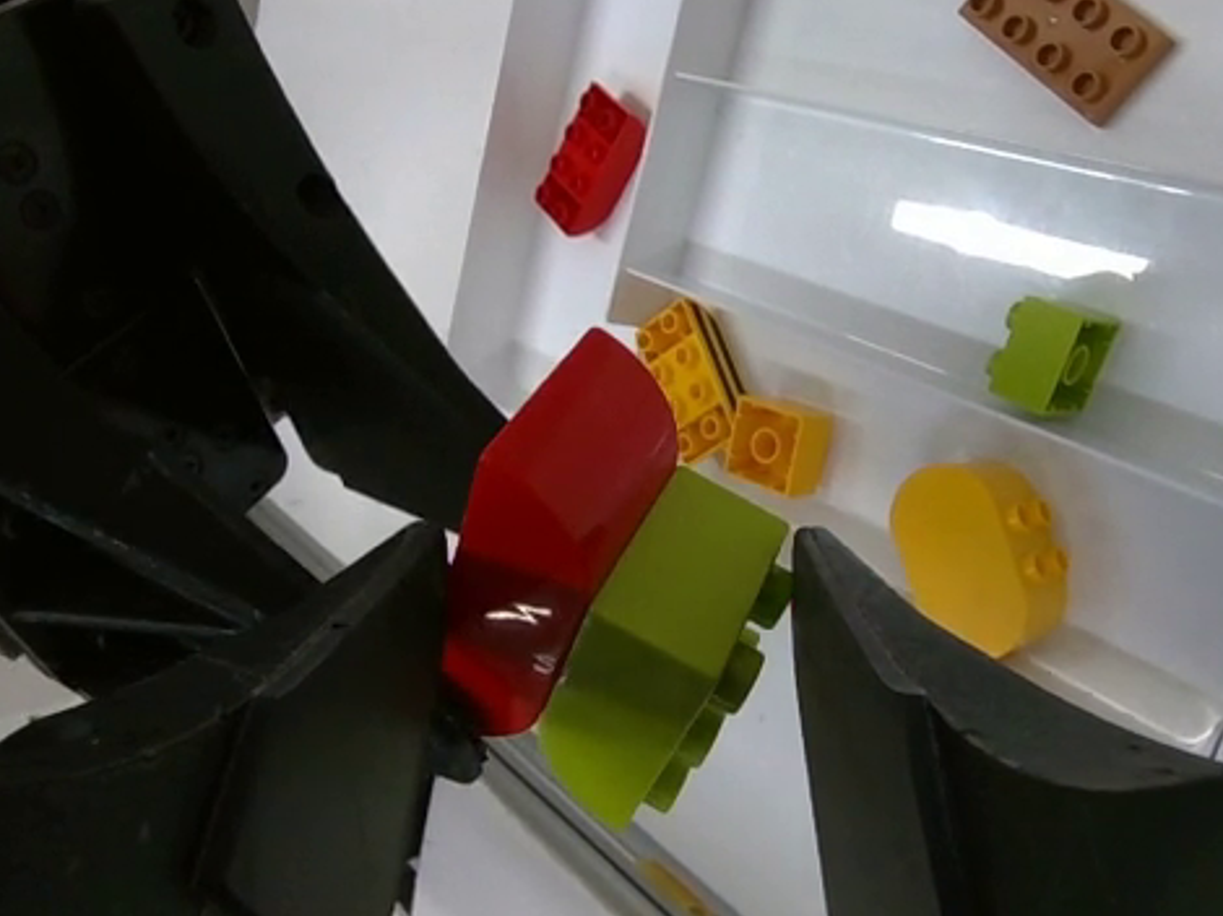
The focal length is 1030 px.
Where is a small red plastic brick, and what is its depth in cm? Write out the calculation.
Location: (591, 167)
Opposite edges: (562, 229), (621, 105)
Size in pixels = √((621 − 562)² + (229 − 105)²) = 137 px
Actual size ≈ 6.2 cm
Depth = focal length × actual size / size in pixels = 1030 × 6.2 / 137 = 46.6 cm
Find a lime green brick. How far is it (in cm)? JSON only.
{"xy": [667, 657], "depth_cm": 13.2}
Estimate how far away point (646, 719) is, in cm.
13.9
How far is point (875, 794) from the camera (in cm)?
8.9
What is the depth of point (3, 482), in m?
0.135
